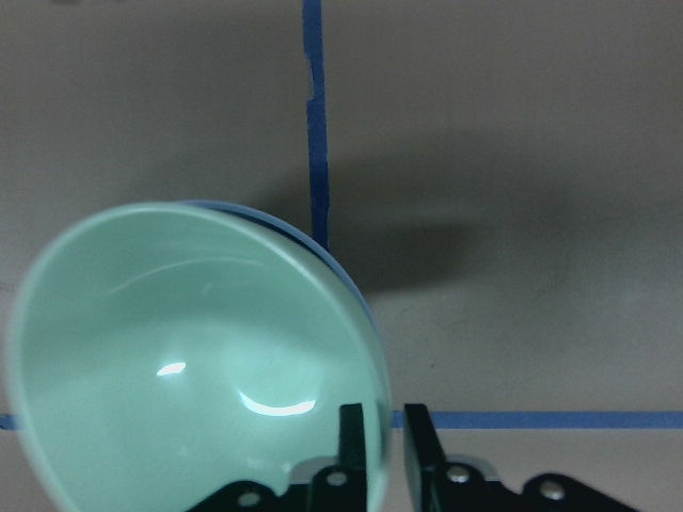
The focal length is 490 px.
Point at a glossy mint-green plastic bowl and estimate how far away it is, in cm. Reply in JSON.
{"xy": [190, 351], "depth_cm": 23.0}
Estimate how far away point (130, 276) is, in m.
0.200
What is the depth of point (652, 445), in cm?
27.0
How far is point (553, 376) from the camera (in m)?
0.268
